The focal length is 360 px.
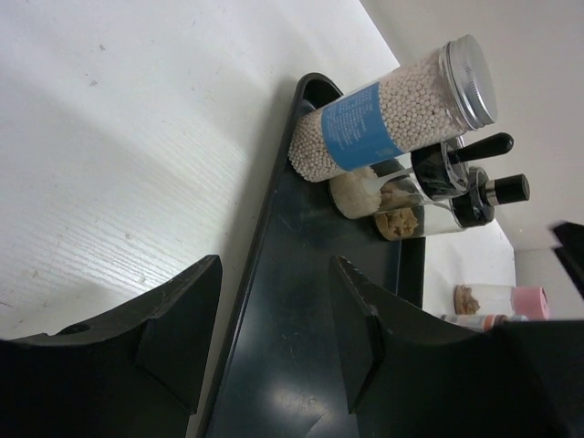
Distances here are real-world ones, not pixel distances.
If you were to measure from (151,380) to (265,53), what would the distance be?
0.295 meters

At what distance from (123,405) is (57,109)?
17.0 cm

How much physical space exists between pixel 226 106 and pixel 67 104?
0.359 feet

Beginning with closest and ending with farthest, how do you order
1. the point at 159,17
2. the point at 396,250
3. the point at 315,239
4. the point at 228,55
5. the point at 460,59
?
the point at 460,59, the point at 159,17, the point at 228,55, the point at 315,239, the point at 396,250

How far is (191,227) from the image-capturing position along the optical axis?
22.5 centimetres

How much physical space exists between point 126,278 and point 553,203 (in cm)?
82.2

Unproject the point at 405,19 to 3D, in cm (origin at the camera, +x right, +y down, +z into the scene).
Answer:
(17.0, -28.8, 49.7)

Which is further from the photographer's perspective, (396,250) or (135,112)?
(396,250)

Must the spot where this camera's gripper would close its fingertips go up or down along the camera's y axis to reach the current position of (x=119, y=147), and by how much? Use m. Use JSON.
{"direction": "up", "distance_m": 0.060}

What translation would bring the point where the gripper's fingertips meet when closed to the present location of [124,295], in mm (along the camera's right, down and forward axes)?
(-81, 21, 39)

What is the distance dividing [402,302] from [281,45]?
30.0 cm

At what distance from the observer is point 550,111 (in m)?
0.547

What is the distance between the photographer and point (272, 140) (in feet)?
0.968

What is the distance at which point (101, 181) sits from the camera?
0.190 meters

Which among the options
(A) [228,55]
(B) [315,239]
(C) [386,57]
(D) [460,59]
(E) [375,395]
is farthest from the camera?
(C) [386,57]

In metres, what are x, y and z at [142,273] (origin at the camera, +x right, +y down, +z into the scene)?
(-0.080, 0.028, 0.198)

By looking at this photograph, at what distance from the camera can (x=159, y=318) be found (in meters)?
0.084

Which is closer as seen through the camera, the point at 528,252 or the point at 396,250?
the point at 396,250

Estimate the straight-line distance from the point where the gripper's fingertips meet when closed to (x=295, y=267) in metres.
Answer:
0.139

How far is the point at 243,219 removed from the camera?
0.846 ft

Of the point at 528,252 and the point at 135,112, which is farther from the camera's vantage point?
the point at 528,252

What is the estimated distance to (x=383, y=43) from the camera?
0.499 metres

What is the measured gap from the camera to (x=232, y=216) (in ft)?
0.821

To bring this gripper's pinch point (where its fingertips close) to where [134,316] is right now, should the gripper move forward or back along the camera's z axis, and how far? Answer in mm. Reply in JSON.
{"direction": "back", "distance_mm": 66}

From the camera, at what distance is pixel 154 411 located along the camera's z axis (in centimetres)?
8.0

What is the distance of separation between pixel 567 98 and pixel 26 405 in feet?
2.258

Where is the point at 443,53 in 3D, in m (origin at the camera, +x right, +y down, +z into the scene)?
(0.096, -0.104, 0.214)
